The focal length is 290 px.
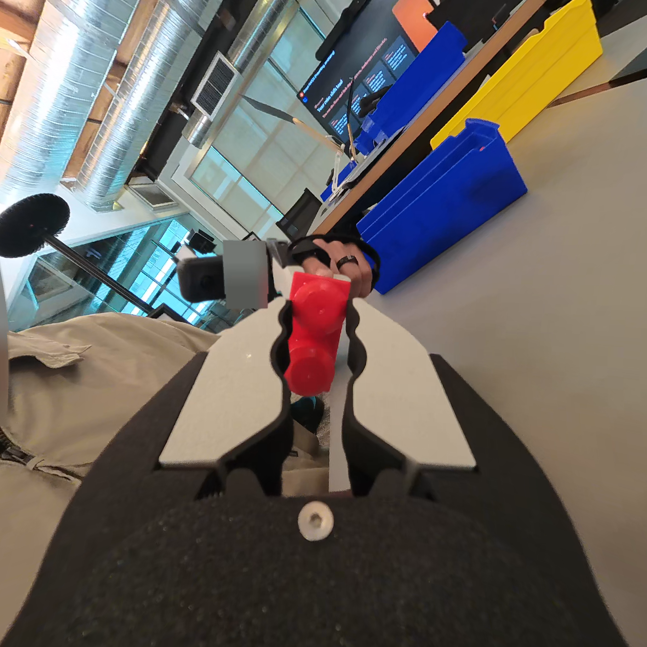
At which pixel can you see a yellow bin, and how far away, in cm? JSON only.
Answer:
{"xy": [524, 68], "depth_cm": 52.2}

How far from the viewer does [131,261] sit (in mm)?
4757

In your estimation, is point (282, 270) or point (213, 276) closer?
point (282, 270)

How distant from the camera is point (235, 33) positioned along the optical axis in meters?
3.578

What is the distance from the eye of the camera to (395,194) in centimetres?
61.5

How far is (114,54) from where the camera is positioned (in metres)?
2.259

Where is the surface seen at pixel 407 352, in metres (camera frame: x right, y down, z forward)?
(0.028, 0.010, 0.095)

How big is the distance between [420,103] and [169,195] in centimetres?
503.9

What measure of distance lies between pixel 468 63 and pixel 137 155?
3876 mm

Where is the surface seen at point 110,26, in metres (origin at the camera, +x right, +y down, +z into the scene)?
(-1.569, -2.187, 2.093)

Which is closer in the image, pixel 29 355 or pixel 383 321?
pixel 383 321

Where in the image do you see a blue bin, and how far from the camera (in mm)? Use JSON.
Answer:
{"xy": [439, 212], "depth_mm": 439}

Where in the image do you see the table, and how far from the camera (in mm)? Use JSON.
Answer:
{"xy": [531, 351], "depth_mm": 242}

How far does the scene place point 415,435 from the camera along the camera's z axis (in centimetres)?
6.8

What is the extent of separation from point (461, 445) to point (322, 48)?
4136mm

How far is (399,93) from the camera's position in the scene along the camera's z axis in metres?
0.816

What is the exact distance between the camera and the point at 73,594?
0.142 ft

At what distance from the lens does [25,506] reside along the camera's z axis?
9.13 inches

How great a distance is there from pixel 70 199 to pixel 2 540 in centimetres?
425.4

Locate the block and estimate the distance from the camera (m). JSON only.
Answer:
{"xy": [316, 337], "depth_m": 0.139}

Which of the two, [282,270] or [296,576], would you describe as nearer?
[296,576]
